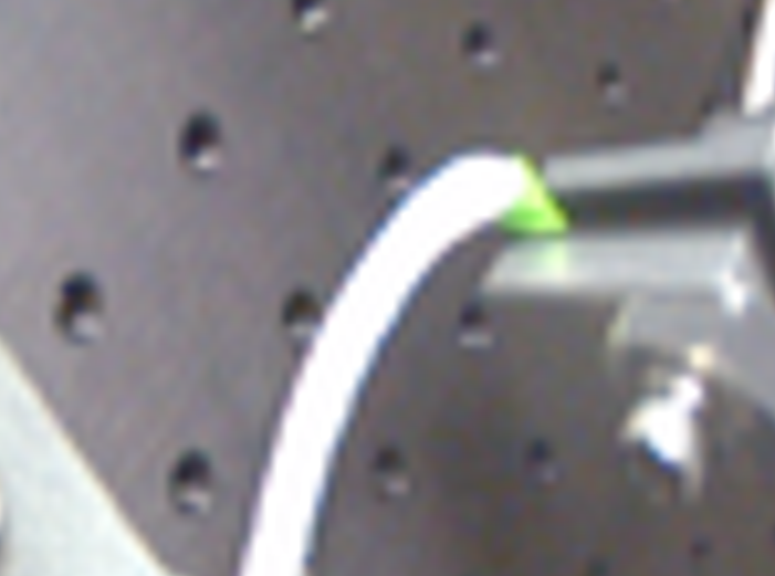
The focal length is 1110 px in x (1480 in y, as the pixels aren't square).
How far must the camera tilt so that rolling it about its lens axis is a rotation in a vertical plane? Approximately 50 degrees
